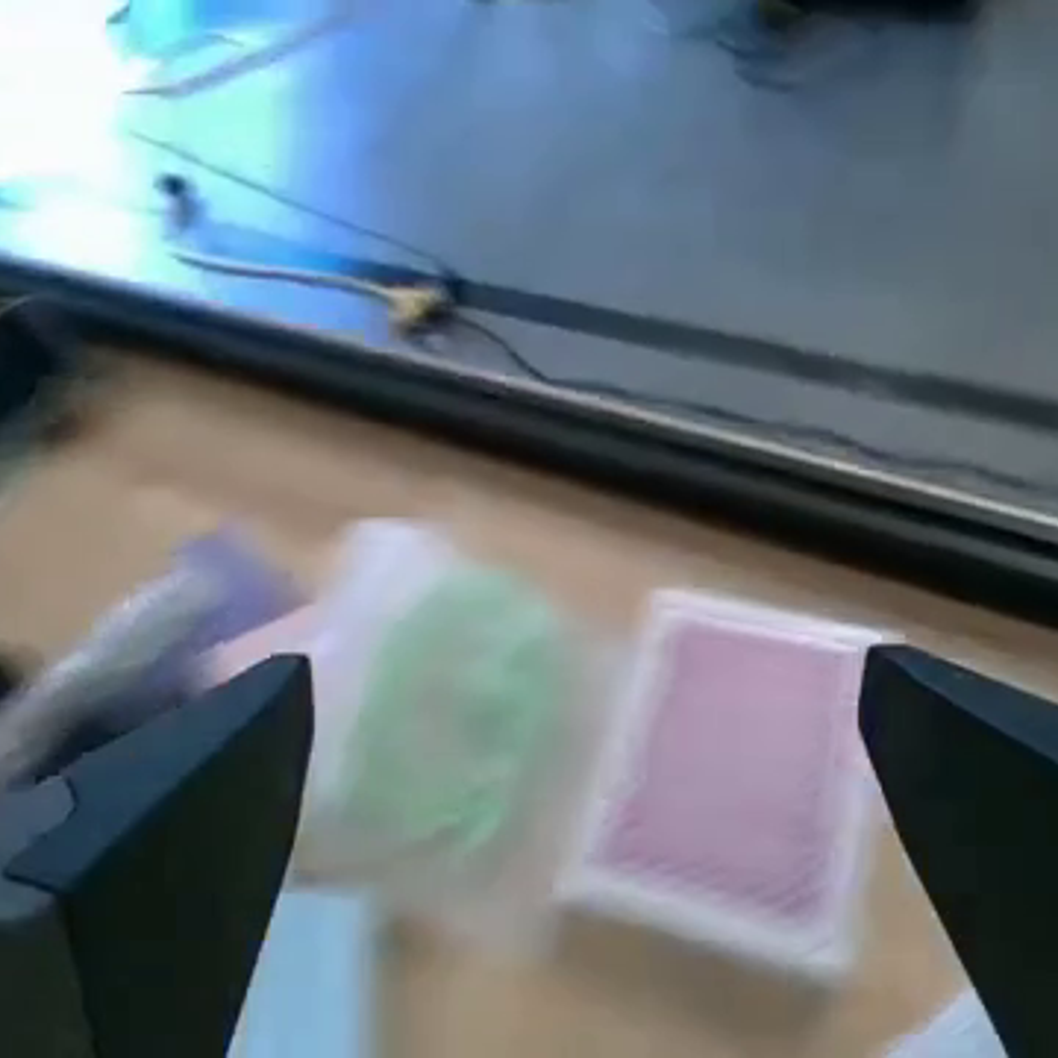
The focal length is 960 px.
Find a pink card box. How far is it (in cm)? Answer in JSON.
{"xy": [724, 771], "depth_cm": 24.3}
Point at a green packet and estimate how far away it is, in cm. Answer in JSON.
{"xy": [459, 706], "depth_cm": 28.1}
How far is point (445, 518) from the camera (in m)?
0.328
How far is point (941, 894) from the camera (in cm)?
9.1
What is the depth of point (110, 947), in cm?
6.2
